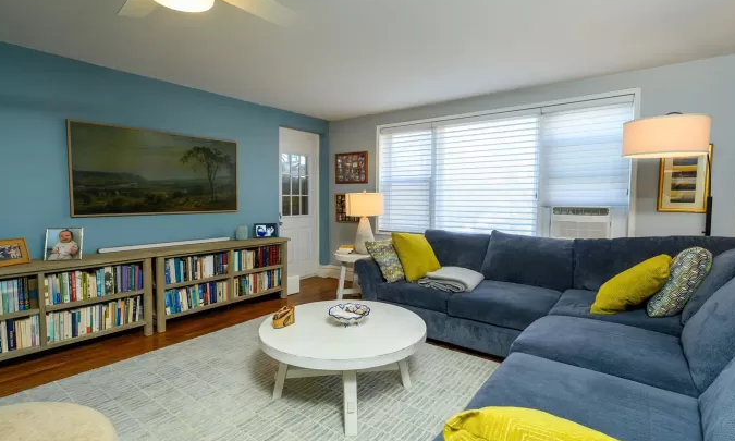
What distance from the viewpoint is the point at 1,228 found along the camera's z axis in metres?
2.65

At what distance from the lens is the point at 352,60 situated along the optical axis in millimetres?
2877

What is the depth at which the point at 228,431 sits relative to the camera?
182 centimetres

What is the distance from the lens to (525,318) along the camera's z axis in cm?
249

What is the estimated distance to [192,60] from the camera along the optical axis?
293 cm

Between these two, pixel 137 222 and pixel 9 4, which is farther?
pixel 137 222

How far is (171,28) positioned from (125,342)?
2477 mm

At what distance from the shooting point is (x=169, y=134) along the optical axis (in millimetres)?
3546

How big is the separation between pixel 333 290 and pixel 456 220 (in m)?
1.78

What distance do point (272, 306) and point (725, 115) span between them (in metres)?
4.46

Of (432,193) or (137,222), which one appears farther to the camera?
(432,193)

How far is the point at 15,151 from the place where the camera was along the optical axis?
8.81ft

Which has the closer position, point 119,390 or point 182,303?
point 119,390

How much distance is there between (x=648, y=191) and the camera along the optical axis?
3134mm

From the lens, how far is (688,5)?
2.08 meters

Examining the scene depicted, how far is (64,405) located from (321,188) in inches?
167

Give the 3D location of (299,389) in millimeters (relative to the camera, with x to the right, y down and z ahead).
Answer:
(-422, 1049, 2213)

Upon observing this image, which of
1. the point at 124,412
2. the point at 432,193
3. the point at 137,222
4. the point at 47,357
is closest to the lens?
the point at 124,412

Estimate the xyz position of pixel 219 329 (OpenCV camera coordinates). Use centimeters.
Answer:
(-136, 100, 325)

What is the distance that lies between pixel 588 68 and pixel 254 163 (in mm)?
3609

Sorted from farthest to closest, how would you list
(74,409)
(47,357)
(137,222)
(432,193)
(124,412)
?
(432,193) → (137,222) → (47,357) → (124,412) → (74,409)

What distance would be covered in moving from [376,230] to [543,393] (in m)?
3.64

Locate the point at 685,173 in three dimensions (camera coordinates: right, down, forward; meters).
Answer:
(2.65, -0.39, 2.96)
